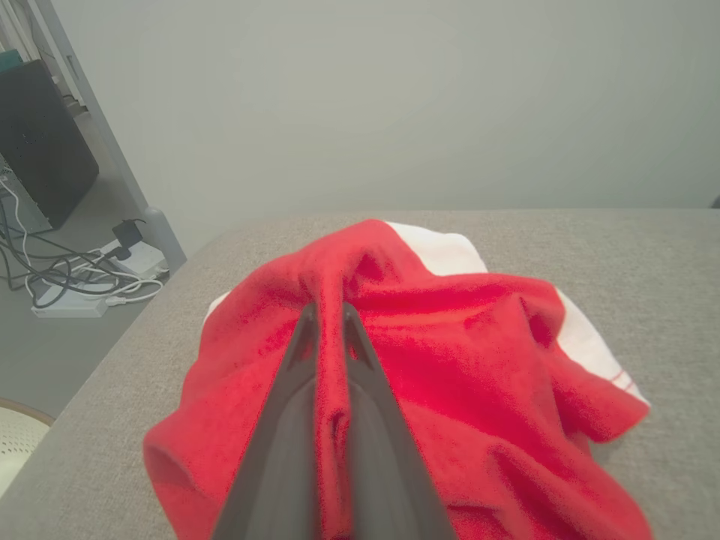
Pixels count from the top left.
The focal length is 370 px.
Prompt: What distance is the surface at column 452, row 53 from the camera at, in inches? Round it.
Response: 18 inches.

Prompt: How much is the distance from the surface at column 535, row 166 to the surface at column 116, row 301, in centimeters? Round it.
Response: 93 centimeters.

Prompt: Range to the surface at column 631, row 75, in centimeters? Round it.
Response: 46 centimeters.

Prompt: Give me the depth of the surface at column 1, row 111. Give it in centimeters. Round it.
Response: 98 centimeters.

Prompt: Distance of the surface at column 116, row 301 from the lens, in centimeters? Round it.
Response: 86 centimeters.

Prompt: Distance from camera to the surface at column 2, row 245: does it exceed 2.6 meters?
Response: No.

